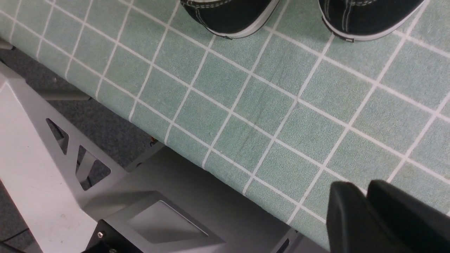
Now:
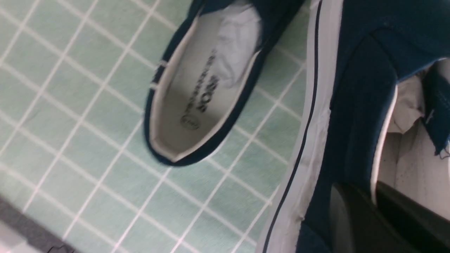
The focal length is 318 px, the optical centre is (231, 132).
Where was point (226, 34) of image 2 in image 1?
out of view
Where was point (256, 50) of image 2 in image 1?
out of view
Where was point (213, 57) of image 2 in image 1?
out of view
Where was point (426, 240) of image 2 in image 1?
on the gripper
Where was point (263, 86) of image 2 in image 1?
out of view
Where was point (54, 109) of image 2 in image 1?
out of view
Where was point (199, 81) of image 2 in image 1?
out of view
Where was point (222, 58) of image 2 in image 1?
out of view
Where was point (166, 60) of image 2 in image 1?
out of view
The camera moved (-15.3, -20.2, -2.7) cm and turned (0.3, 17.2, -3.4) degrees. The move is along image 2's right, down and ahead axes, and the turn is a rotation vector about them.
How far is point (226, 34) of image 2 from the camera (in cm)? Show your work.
Match in image 1: out of view, so can't triangulate
Depth ≈ 26.0 cm
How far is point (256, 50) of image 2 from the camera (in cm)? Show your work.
Match in image 1: out of view, so can't triangulate
Depth ≈ 23.5 cm
